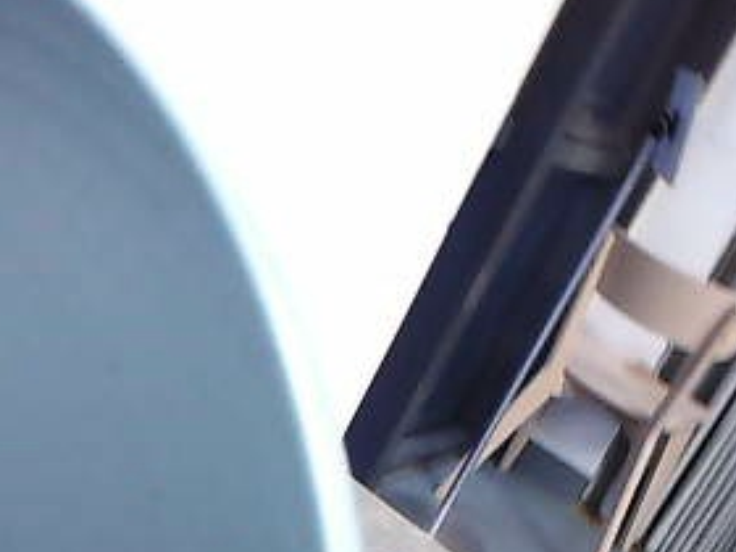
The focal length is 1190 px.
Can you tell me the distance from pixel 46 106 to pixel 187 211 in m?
0.027

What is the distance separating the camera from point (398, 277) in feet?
5.125

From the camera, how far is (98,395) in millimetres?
163

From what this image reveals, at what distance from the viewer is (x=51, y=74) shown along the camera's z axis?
164 mm

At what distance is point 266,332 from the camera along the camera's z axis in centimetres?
14.6

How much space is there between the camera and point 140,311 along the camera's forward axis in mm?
159

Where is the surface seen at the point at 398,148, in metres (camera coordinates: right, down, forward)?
(0.035, -0.146, 1.383)

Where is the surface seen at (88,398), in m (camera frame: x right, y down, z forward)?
(-0.039, 0.017, 0.164)

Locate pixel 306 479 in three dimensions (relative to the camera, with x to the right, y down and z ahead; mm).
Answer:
(-7, 23, 131)

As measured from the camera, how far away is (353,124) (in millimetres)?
1270

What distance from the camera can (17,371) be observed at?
0.169m

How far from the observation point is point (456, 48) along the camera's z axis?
1.384 metres

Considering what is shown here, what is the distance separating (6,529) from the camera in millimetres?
170
